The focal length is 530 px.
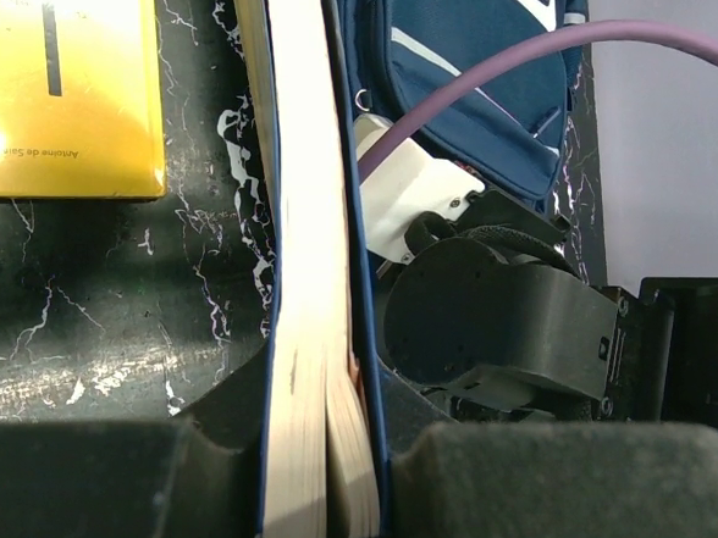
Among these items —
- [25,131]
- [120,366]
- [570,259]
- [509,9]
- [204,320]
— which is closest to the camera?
[25,131]

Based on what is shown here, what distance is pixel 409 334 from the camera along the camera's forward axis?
0.20 metres

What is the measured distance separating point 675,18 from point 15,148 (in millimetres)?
727

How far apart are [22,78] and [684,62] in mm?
706

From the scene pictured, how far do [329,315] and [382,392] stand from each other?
0.02 metres

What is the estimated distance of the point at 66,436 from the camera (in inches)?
1.28

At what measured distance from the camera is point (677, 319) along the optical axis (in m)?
0.20

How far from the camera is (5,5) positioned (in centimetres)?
25.3

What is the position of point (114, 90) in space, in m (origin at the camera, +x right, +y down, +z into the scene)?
(-0.139, -0.101, 0.289)

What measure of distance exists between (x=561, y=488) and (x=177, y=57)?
35.3 cm

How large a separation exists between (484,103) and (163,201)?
0.22 metres

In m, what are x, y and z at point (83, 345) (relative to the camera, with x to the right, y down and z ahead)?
(-0.156, 0.044, 0.289)

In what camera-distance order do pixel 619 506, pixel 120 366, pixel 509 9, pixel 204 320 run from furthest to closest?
pixel 509 9 → pixel 204 320 → pixel 120 366 → pixel 619 506

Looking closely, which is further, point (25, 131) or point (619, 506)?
point (25, 131)

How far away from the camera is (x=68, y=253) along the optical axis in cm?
28.5

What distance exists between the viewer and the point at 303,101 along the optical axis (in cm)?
7.9

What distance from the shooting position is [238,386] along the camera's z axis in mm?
93

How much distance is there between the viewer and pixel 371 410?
8.0 centimetres

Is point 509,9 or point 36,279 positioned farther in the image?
point 509,9

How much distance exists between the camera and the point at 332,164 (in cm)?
7.8

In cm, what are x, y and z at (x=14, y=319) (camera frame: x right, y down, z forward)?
(-18.3, 2.7, 26.7)

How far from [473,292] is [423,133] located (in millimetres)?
175

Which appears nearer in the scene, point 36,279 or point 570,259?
point 36,279
